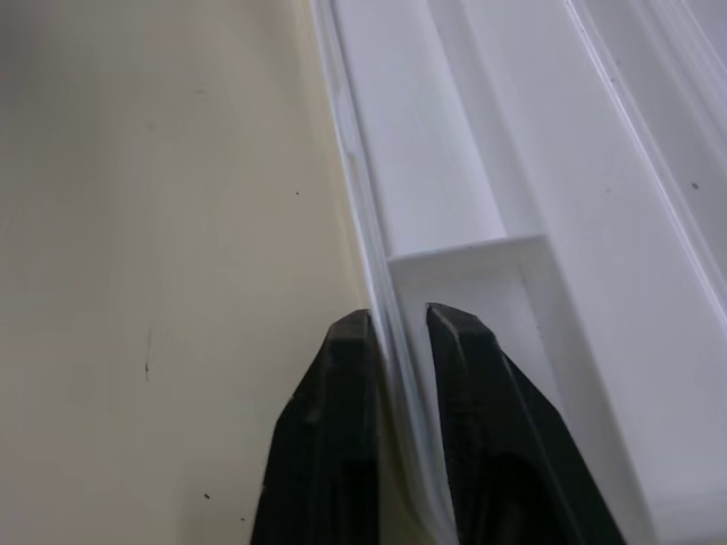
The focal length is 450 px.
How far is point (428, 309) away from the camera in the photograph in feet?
0.292

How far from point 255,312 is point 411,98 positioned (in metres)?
0.075

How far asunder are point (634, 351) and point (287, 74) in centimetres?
11.7

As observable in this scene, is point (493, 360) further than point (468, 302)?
No

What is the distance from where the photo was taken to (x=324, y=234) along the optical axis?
0.111 metres

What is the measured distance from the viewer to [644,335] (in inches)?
4.18

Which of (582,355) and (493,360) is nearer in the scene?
(493,360)

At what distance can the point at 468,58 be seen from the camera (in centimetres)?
13.2

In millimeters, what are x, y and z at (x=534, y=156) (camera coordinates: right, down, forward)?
(49, -32, 123)

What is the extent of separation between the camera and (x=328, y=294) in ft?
0.345

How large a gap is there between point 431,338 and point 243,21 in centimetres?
11.3

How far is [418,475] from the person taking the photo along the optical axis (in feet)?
0.280

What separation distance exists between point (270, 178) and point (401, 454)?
74 mm

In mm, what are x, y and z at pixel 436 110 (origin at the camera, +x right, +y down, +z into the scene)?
(23, -47, 128)

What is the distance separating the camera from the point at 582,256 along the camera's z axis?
0.112 meters

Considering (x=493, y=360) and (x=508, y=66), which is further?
(x=508, y=66)

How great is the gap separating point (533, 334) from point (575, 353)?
10mm

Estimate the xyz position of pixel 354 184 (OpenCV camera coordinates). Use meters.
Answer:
(-0.001, -0.023, 0.114)

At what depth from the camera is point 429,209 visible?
4.55 inches

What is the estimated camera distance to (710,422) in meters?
0.100

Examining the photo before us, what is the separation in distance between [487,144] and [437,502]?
0.092m
